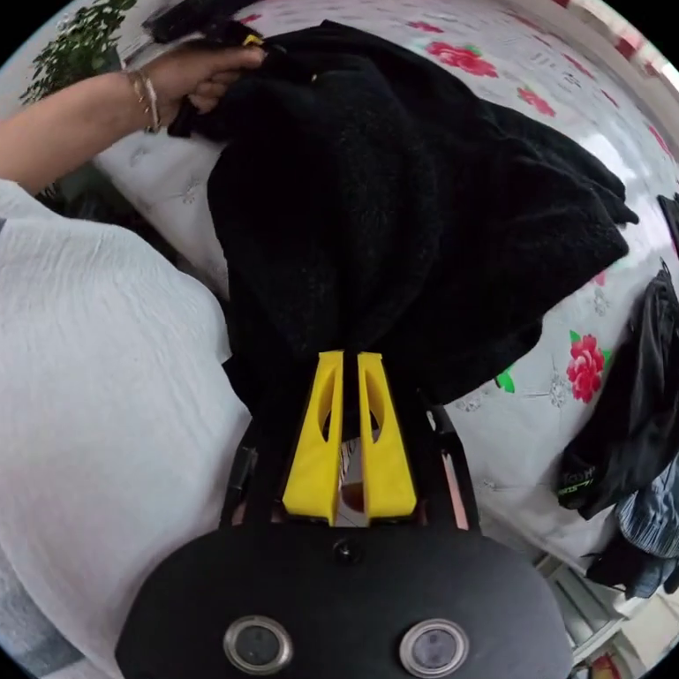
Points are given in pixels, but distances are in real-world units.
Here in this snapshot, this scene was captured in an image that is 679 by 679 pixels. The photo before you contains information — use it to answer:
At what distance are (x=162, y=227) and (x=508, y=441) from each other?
54.5 cm

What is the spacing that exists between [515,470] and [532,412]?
75 millimetres

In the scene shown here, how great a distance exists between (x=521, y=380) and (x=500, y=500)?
0.161 metres

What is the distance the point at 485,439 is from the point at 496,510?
0.127 meters

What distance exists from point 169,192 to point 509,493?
0.635 metres

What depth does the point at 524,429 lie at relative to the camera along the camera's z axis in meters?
0.231

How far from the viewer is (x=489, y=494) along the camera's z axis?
0.240 m

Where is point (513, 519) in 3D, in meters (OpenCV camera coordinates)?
(0.248, 0.248, 0.237)

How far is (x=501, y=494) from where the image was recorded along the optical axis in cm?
23.7

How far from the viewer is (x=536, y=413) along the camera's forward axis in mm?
231

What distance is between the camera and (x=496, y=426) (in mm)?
234

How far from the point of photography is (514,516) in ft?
0.774

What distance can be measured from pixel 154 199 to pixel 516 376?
559 mm

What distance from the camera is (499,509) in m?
0.241

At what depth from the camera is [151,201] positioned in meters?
0.294

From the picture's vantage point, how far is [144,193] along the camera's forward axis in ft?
0.976

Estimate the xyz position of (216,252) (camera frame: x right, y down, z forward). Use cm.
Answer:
(-15.0, -11.0, 27.6)

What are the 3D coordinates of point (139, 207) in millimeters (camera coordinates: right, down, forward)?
(-335, -232, 307)
